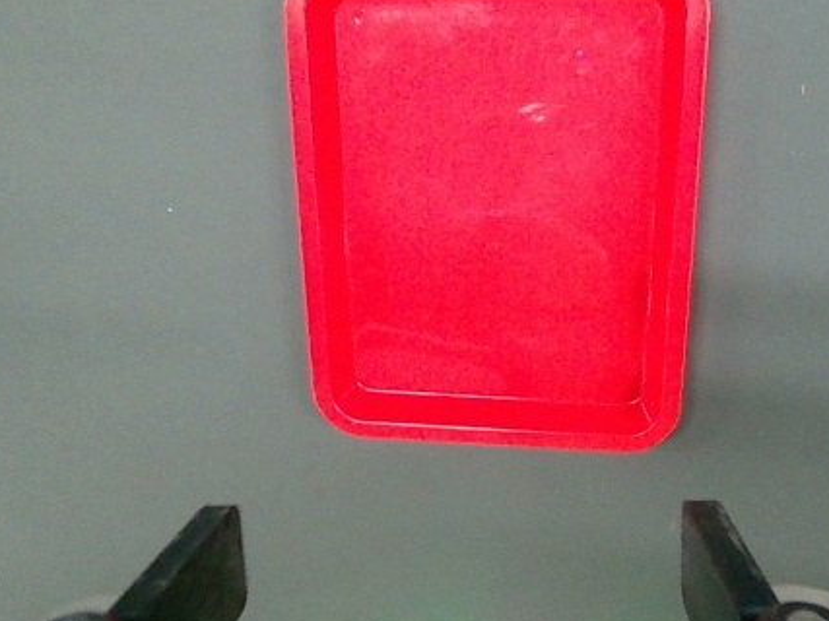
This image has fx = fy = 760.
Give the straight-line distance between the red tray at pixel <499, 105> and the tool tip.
38.0 cm
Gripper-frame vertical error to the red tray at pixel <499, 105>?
14.1 cm up
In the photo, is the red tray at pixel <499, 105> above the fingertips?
yes
